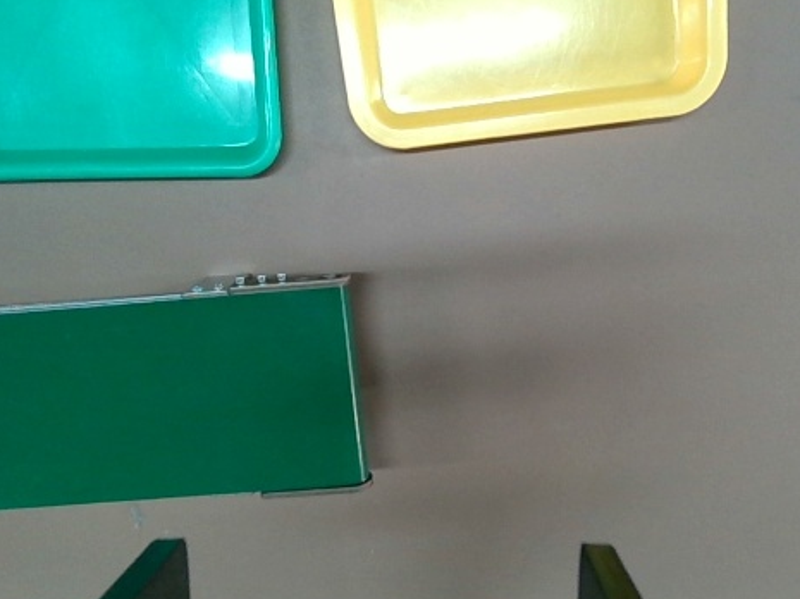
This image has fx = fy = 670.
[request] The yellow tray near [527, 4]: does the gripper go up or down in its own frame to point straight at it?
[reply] up
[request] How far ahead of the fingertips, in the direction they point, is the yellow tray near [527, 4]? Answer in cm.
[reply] 33.8 centimeters
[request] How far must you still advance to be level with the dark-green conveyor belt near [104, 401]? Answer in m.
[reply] 0.309 meters
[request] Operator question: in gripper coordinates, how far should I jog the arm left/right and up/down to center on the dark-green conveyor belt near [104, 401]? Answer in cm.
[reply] 22.2 centimeters to the left / 3.6 centimeters down
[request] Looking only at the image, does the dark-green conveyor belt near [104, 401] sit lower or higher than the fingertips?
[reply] higher
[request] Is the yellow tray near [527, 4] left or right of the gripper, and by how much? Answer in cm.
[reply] 8.0 centimeters to the right
